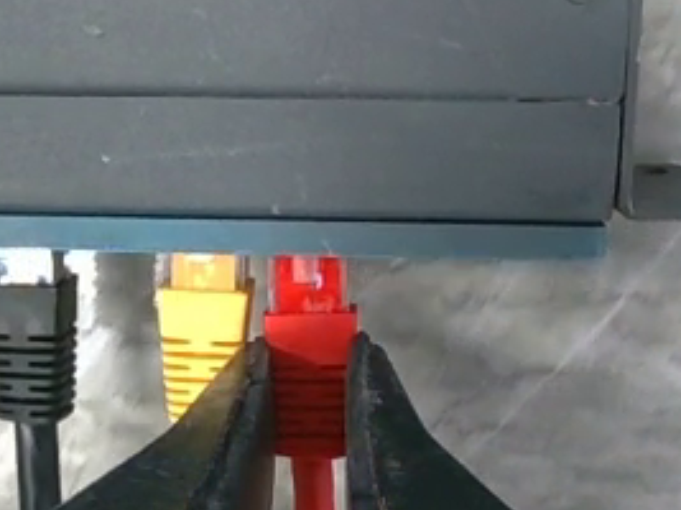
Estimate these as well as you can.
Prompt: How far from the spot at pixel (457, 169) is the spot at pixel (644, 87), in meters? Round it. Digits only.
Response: 0.06

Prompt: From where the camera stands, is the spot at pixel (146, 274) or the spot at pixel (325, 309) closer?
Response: spot at pixel (325, 309)

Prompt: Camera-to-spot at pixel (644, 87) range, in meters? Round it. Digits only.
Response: 0.17

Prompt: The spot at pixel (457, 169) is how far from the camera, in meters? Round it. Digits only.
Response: 0.13

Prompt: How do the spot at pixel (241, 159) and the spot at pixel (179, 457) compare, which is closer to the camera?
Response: spot at pixel (179, 457)

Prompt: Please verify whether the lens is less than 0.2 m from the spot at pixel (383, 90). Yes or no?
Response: Yes.

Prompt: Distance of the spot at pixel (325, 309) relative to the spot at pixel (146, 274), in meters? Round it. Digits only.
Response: 0.05

